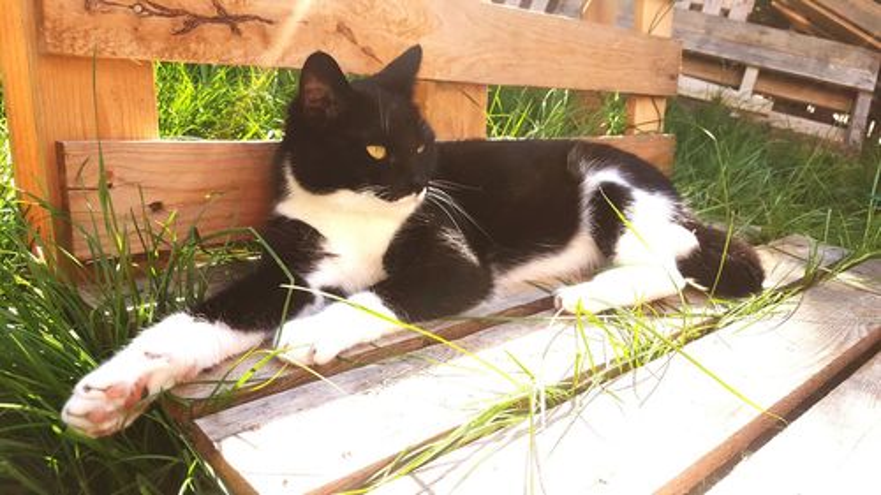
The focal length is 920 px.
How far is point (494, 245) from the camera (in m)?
0.987
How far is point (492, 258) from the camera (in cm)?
98.3
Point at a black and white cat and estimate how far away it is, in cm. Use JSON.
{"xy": [421, 236], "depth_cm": 91.6}
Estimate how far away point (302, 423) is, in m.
0.667
